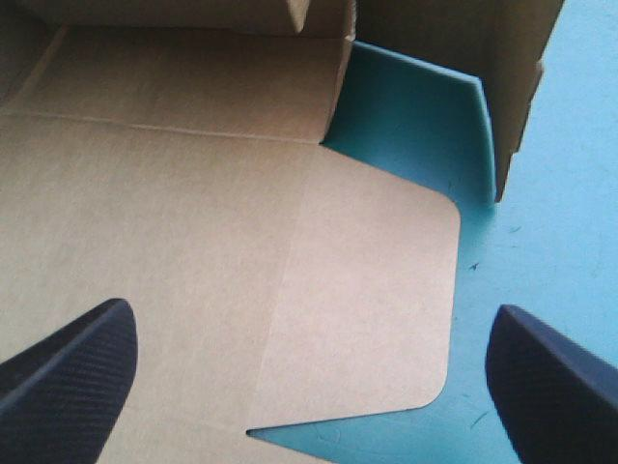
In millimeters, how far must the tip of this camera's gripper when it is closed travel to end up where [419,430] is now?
152

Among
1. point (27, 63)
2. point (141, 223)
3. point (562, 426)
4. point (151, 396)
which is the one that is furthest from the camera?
point (27, 63)

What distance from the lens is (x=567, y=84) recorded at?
321mm

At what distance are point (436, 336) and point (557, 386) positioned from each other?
0.172 m

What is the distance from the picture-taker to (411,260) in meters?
0.281

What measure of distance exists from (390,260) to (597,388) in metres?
0.201

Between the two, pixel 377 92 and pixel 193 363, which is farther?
pixel 377 92

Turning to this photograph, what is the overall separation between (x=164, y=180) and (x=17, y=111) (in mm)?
150

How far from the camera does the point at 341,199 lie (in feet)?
1.004

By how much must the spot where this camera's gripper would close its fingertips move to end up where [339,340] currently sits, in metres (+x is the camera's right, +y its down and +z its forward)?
(0.016, 0.041, 0.143)

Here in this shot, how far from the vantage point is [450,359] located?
0.254m

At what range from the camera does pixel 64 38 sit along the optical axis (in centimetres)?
41.5

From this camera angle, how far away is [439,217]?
0.954ft

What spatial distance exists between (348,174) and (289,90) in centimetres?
8.6

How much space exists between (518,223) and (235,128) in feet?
0.651

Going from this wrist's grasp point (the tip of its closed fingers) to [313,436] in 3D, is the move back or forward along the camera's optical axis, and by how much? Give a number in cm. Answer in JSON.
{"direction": "forward", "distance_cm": 12.4}

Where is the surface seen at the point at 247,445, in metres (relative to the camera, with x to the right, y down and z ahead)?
(-0.031, 0.121, 0.248)

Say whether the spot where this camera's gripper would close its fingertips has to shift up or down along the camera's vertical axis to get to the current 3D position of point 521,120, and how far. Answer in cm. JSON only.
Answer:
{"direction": "up", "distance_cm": 7.8}

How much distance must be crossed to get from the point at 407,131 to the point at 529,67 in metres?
0.102

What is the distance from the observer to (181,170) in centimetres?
33.4

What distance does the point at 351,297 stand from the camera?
27.6 centimetres

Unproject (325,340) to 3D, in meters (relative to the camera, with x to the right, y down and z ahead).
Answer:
(0.010, 0.073, 0.267)

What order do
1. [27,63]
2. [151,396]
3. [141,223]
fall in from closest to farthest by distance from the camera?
1. [151,396]
2. [141,223]
3. [27,63]

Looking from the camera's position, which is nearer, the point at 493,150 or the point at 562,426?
the point at 562,426

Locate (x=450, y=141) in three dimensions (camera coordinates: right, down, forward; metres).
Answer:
(0.094, -0.045, 0.315)

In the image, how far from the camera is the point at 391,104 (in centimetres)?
33.5

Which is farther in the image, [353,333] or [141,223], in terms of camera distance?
[141,223]
